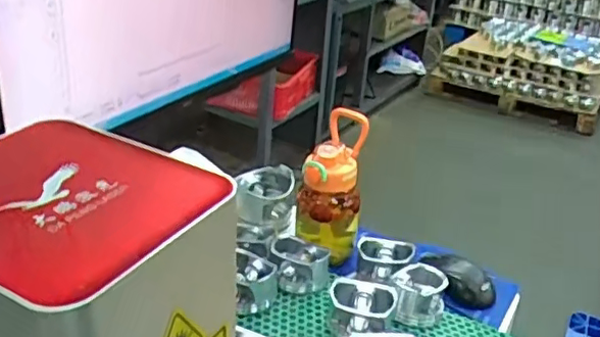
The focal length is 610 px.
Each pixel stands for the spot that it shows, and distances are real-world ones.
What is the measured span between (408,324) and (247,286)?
19.7cm

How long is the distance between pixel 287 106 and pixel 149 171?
2.181m

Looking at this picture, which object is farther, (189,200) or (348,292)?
(348,292)

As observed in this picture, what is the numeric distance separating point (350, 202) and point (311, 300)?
0.151 m

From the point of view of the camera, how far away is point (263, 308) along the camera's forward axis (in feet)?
2.432

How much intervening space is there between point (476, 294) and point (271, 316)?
0.272 m

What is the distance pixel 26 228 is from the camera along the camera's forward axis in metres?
0.229

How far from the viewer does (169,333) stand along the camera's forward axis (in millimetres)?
240

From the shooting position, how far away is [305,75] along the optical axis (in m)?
2.602

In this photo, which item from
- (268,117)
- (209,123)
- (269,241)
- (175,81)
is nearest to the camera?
(269,241)

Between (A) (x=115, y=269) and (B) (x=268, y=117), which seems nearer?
(A) (x=115, y=269)

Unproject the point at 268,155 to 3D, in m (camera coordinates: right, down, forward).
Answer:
(-0.115, -0.047, 2.270)

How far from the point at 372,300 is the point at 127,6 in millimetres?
927

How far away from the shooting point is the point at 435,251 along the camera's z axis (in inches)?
34.78

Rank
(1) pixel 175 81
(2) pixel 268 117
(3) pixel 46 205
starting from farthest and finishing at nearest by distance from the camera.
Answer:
1. (2) pixel 268 117
2. (1) pixel 175 81
3. (3) pixel 46 205

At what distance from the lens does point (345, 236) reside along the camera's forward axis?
892mm

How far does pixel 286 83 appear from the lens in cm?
251.5

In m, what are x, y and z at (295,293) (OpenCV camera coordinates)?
(-0.006, 0.156, 0.768)

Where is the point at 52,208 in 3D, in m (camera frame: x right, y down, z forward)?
(-0.097, 0.016, 0.240)

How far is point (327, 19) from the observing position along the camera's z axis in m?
2.402

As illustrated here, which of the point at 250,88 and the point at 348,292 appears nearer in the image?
the point at 348,292

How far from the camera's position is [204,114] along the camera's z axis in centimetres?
246.7

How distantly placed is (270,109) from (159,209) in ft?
6.404
